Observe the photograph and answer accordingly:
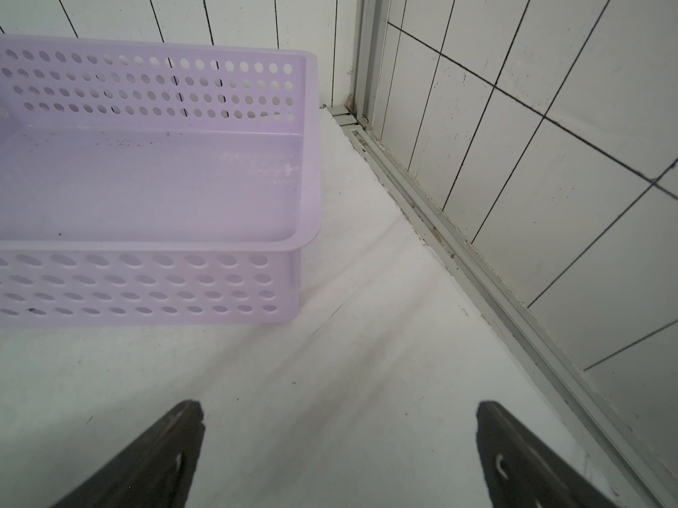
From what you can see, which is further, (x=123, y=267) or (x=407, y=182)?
(x=407, y=182)

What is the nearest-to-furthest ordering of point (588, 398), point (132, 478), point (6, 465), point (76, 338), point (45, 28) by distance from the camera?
point (132, 478), point (6, 465), point (76, 338), point (588, 398), point (45, 28)

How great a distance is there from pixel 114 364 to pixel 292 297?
0.372ft

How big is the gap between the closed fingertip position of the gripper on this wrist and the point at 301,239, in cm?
7.0

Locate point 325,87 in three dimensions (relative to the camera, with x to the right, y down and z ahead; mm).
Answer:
(-20, -230, 420)

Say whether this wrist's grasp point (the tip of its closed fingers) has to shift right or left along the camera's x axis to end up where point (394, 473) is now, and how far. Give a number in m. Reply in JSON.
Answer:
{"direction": "right", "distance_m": 0.028}

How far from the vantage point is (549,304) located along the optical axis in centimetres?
24.9

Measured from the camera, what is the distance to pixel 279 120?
1.107 ft

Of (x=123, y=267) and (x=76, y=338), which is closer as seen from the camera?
(x=123, y=267)

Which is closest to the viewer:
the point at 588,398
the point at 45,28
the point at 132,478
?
the point at 132,478

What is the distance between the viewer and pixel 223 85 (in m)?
0.304

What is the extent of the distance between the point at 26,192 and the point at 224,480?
299 mm

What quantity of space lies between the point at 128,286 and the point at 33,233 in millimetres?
155

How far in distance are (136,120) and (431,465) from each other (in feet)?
1.361

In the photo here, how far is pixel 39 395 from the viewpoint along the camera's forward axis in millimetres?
158

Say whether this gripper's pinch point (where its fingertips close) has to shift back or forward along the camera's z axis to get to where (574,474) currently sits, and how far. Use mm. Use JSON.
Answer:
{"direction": "back", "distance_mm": 31}

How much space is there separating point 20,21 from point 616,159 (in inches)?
20.47

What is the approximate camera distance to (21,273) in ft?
0.459

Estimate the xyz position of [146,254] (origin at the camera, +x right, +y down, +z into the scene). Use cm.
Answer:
(-9.1, 0.0, 13.5)

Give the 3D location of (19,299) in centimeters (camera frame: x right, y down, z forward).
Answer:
(-17.7, 2.4, 15.7)

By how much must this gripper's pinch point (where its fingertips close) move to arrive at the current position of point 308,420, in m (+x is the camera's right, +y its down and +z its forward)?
(-0.018, 0.036, 0.063)

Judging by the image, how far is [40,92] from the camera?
0.987 feet

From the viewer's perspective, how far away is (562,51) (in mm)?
195

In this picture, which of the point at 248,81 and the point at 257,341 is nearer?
the point at 257,341

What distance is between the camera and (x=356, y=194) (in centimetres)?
28.8

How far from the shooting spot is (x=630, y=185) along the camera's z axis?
179 millimetres

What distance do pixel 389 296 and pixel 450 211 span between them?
6.79 inches
